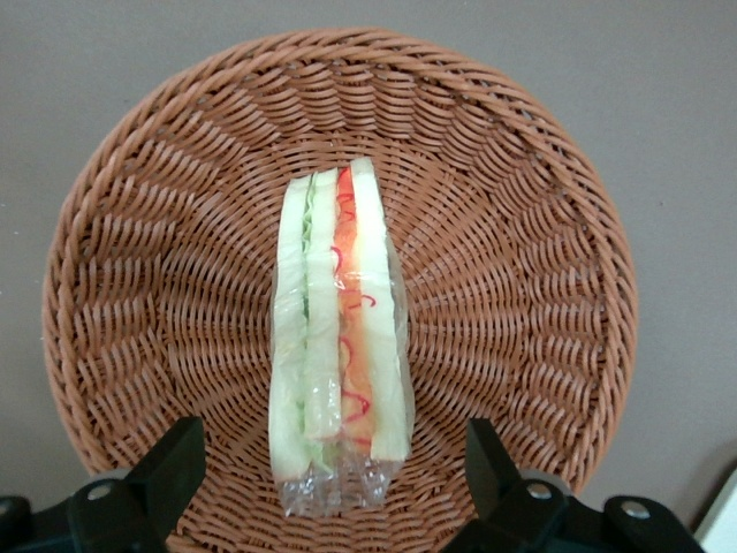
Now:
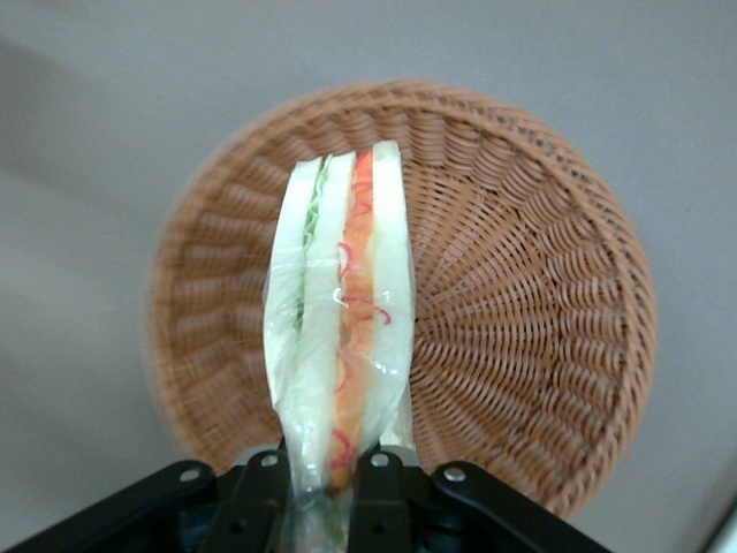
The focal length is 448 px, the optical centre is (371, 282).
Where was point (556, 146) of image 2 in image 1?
[536, 117]
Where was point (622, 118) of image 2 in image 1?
[599, 102]
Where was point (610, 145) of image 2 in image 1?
[587, 131]
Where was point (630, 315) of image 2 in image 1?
[612, 307]
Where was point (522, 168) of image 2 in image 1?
[498, 142]
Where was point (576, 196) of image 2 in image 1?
[557, 174]
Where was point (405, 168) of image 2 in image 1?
[368, 141]
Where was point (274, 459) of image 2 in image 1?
on the gripper
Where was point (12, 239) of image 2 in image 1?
out of view
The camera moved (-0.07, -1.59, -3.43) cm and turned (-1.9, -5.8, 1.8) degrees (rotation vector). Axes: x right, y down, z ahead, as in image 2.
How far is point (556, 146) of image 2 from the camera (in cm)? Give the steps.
In image 1: (536, 117)
Lens distortion: small
Corrected for the turn = (536, 117) rotated by (1.9, 5.8, -1.8) degrees = (586, 86)
Shift in y = 86 - 146 = -60 px
Pixels from centre = 86 - 282 = -196 px
Depth = (focal length * move down - pixels from centre * move ahead) / shift = (448 * (-1.59) - (-196) * (-3.43)) / (-60) = (-712.32 - 672.28) / (-60) = -1384.6 / (-60) = 23.1 cm
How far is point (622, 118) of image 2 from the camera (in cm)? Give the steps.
In image 1: (599, 102)
Lens distortion: small
Corrected for the turn = (599, 102) rotated by (1.9, 5.8, -1.8) degrees = (657, 65)
Shift in y = 65 - 118 = -53 px
Pixels from centre = 65 - 282 = -217 px
Depth = (focal length * move down - pixels from centre * move ahead) / shift = (448 * (-1.59) - (-217) * (-3.43)) / (-53) = (-712.32 - 744.31) / (-53) = -1456.63 / (-53) = 27.5 cm
